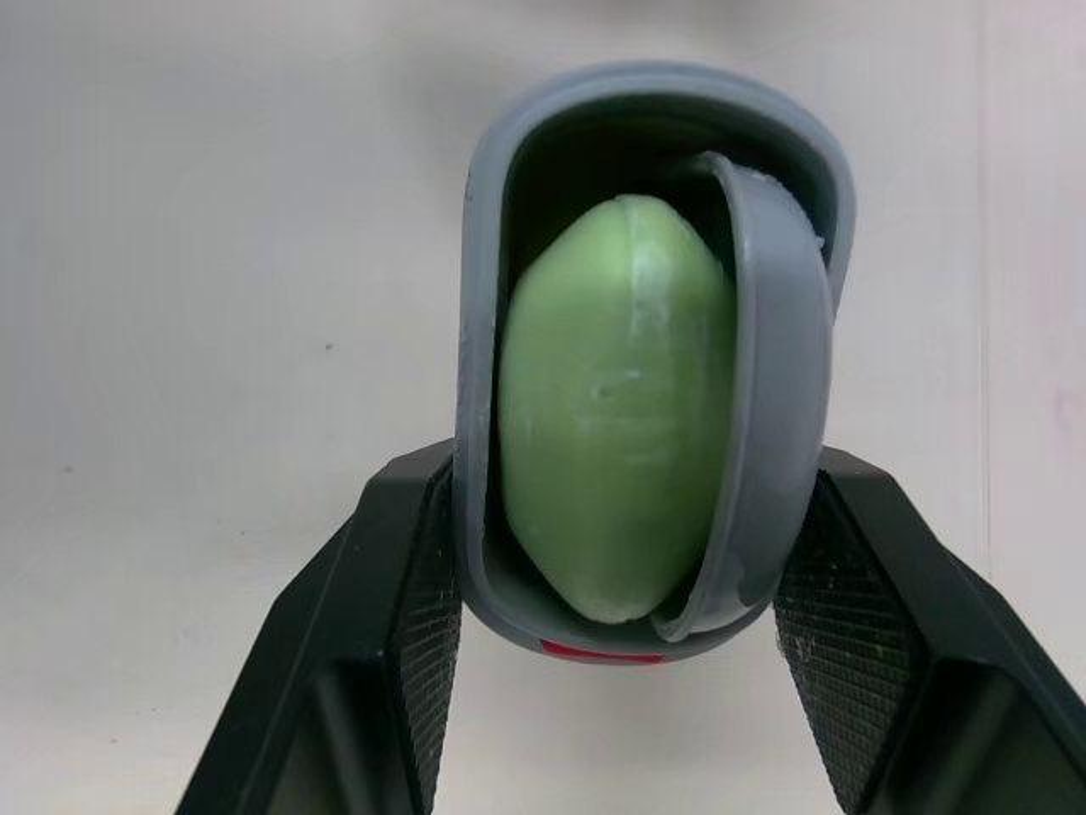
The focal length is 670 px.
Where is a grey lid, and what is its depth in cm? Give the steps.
Pixel: (598, 134)
Opposite edges: (640, 654), (665, 63)
Apparent size = √((665 − 640)² + (654 − 63)²) = 592 px
True size ≈ 6.3 cm
Depth = focal length × true size ÷ apparent size = 670 × 6.3 ÷ 592 = 7.1 cm
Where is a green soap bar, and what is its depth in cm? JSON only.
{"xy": [620, 326], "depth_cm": 6.1}
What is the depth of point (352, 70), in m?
0.147
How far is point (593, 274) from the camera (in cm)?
6.3
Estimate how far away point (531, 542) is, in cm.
7.1
